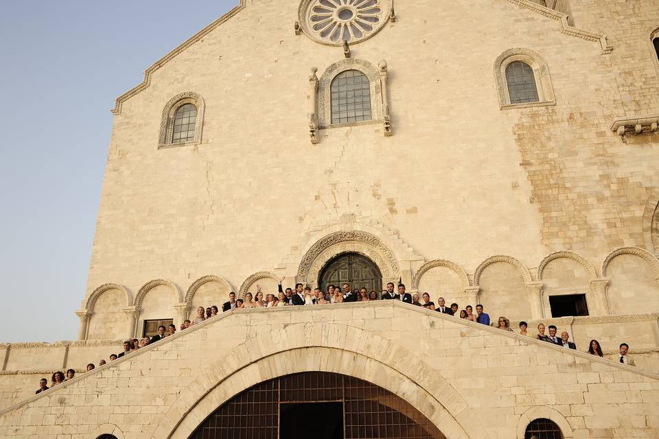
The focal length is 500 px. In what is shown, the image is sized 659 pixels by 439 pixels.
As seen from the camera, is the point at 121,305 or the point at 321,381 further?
the point at 121,305

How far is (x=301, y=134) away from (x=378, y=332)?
8.92 meters

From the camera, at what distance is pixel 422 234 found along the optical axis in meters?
15.1

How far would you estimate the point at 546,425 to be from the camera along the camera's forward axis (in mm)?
9180

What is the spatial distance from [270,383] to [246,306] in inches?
85.1

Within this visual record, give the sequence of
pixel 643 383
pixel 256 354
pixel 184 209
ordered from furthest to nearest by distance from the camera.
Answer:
pixel 184 209, pixel 256 354, pixel 643 383

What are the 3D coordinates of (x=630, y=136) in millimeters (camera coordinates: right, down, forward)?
(9187, -2525, 15227)

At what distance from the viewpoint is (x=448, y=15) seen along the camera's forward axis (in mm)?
17859

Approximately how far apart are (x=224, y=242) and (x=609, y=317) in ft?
36.6

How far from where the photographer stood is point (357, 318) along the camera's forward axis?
34.6 feet

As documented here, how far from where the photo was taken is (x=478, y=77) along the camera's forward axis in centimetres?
1684

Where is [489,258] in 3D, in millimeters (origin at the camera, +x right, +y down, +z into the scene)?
(4641, 1148, 14508)

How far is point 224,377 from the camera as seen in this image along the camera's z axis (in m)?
10.5

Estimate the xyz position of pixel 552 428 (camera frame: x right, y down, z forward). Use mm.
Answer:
(4081, 3830, 9141)

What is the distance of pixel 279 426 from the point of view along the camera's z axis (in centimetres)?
1017

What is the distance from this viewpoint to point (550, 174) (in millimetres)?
15219

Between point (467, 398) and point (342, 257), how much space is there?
7.04 m

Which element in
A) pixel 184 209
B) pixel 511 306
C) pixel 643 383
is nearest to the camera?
pixel 643 383

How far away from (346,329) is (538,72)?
1167cm

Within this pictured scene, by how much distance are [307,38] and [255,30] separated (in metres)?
2.13

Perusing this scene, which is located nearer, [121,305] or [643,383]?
[643,383]

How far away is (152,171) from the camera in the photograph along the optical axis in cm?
1780

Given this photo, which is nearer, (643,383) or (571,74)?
(643,383)
